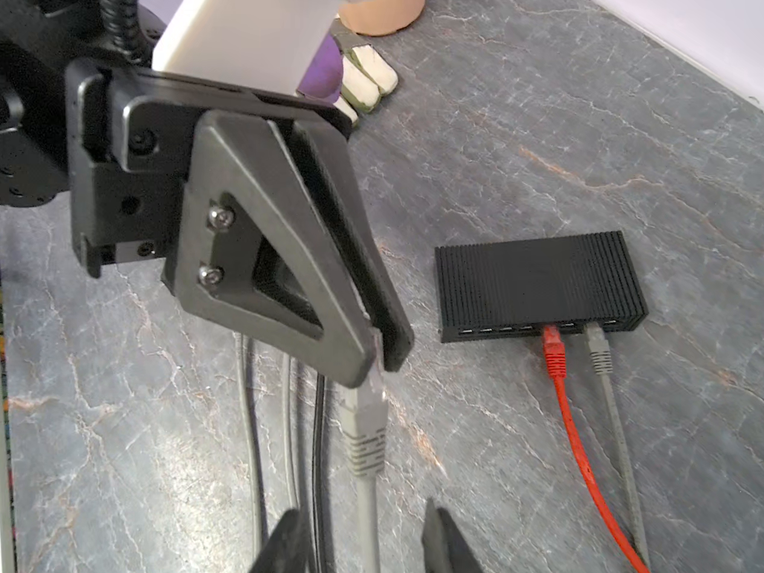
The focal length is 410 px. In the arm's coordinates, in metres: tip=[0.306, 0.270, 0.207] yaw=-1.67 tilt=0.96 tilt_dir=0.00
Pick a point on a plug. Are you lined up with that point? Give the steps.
Plug: at (364, 418)
Where the gripper would land if lowered straight down: (401, 530)
Offset right in the picture ≈ -0.001 m
Offset up in the picture ≈ 0.028 m
Picture right, in the arm's axes = (cos(yaw), sin(yaw)) = (cos(-1.67), sin(-1.67)) = (-0.099, -0.995)
Picture up, in the arm's axes = (-sin(yaw), cos(yaw)) = (0.995, -0.099)
Move = offset right × picture right + offset up × picture up = -0.001 × (-0.099, -0.995) + 0.028 × (0.995, -0.099) = (0.028, -0.002) m
New position = tip + move = (0.306, 0.270) + (0.028, -0.002) = (0.334, 0.268) m
Length of the move = √(0.028² + (-0.002)²) = 0.028 m
Lined up (within 0.02 m)? 0.028 ≥ 0.02, so no
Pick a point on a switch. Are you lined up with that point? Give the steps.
Switch: at (540, 281)
Where the gripper would land if lowered straight down: (401, 530)
Offset right in the picture ≈ 0.112 m
Offset up in the picture ≈ 0.152 m
Picture right, in the arm's axes = (cos(yaw), sin(yaw)) = (cos(-1.67), sin(-1.67)) = (-0.099, -0.995)
Picture up, in the arm's axes = (-sin(yaw), cos(yaw)) = (0.995, -0.099)
Move = offset right × picture right + offset up × picture up = 0.112 × (-0.099, -0.995) + 0.152 × (0.995, -0.099) = (0.140, -0.126) m
New position = tip + move = (0.306, 0.270) + (0.140, -0.126) = (0.446, 0.144) m
Length of the move = √(0.140² + (-0.126)²) = 0.188 m
Lined up (within 0.02 m)? 0.188 ≥ 0.02, so no
